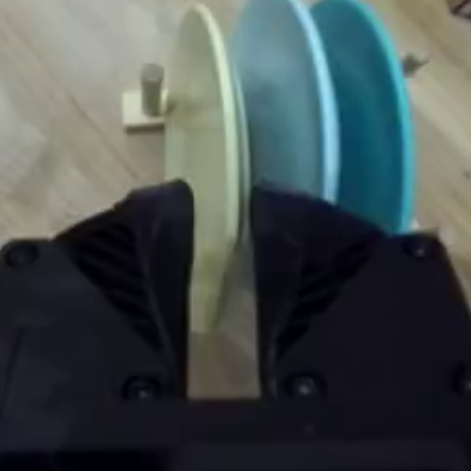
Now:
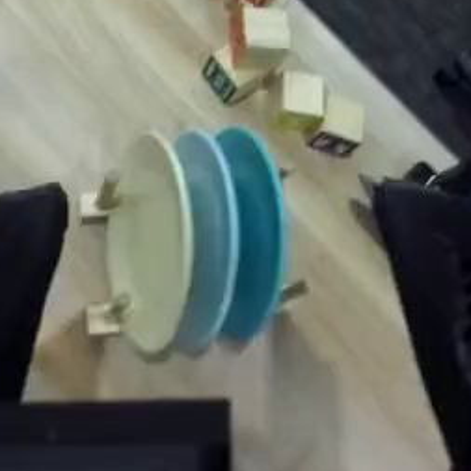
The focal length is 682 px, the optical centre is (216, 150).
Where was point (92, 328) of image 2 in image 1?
hidden
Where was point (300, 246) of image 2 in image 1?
[435, 162]
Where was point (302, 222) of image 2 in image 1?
[439, 127]
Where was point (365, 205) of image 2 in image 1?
out of view
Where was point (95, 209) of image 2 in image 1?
[144, 115]
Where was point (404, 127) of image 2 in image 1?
out of view
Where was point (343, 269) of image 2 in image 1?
out of view
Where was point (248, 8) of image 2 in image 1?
out of view
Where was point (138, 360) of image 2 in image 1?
[210, 315]
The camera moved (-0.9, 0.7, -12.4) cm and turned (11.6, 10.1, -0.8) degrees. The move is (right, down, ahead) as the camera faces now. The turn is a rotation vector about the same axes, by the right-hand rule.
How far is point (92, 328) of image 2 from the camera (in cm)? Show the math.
In image 1: hidden, so can't triangulate
Estimated depth ≈ 38.7 cm
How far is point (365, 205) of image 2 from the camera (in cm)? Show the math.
In image 1: out of view, so can't triangulate
Estimated depth ≈ 47.3 cm
